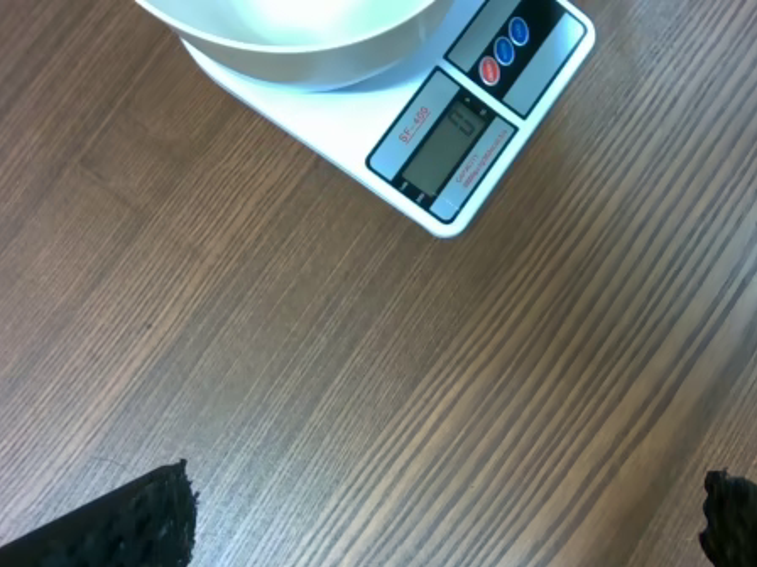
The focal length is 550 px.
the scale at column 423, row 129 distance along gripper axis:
0.228 meters.
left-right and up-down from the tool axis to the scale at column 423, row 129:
Left 0.019 meters, up 0.029 meters.
